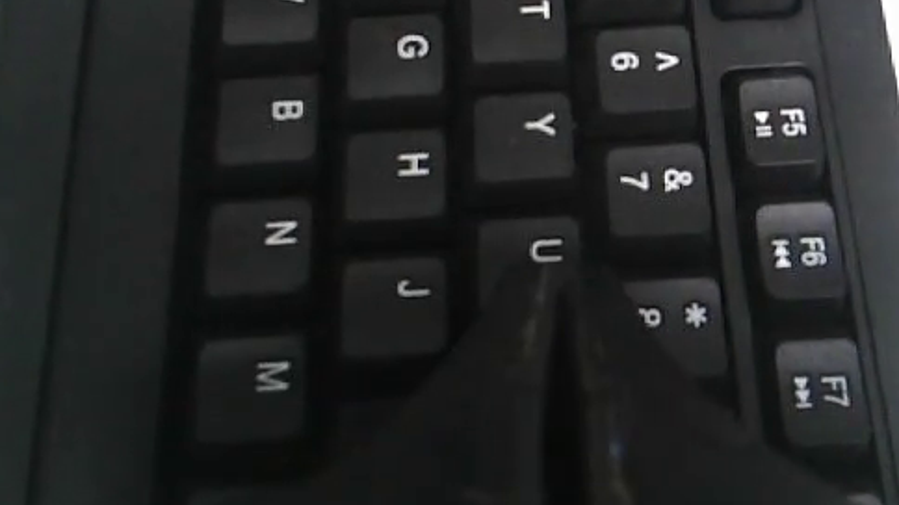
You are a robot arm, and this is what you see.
Which way must you shift to be aligned with the space bar located at (97,452): left or right? Use a full sentence.
Answer: The side of the gripper that the space bar located at (97,452) is on is the left.
What's the range from the camera to the space bar located at (97,452)? [centimeters] A rough figure will do. Use a full sentence.
Answer: The picture puts the space bar located at (97,452) at a depth of 12cm.
